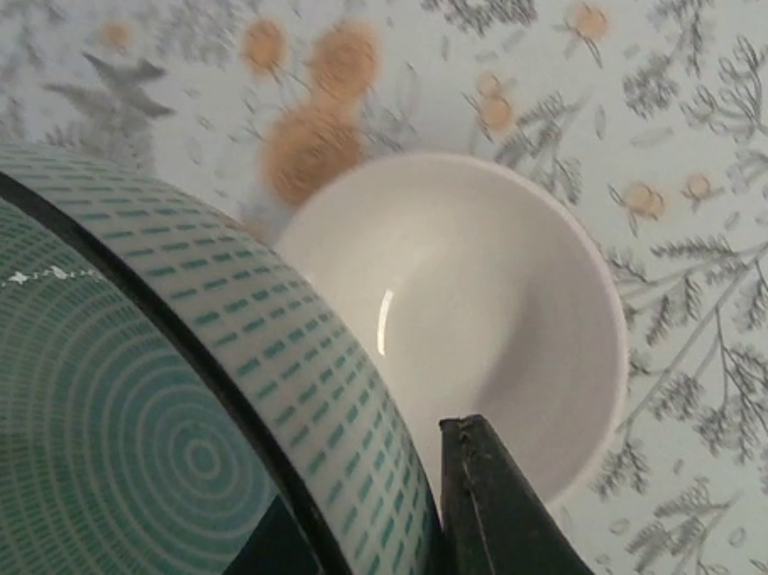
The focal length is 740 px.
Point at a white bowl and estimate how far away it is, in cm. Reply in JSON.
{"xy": [454, 264], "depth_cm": 26.4}
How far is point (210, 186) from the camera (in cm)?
31.7
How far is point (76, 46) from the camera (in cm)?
35.0
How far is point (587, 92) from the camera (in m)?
0.268
